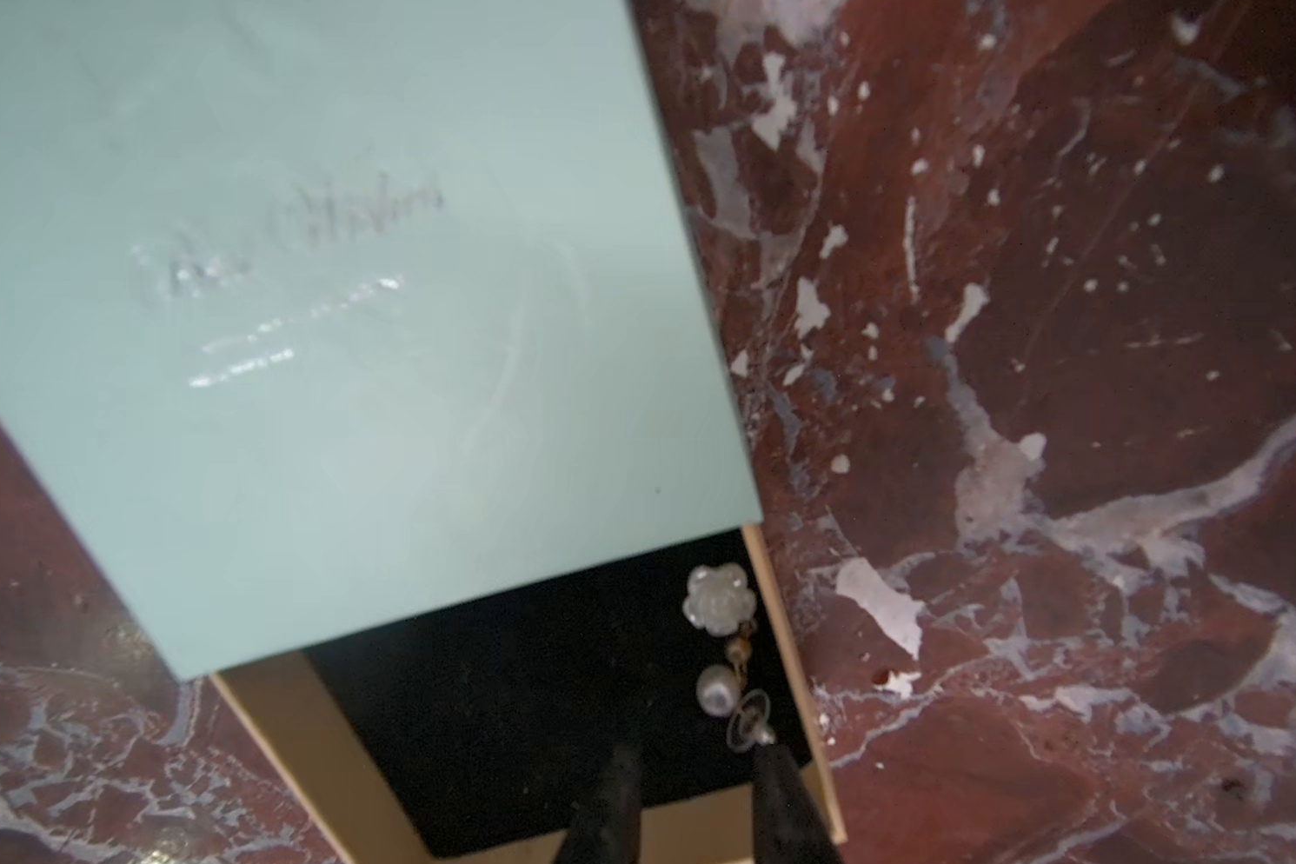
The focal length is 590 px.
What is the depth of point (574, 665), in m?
0.10
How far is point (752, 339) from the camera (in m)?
0.11
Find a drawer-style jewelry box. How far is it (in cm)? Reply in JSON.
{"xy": [309, 269], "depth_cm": 7.0}
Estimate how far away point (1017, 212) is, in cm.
10.1
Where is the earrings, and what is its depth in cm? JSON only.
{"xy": [721, 623], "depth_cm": 9.7}
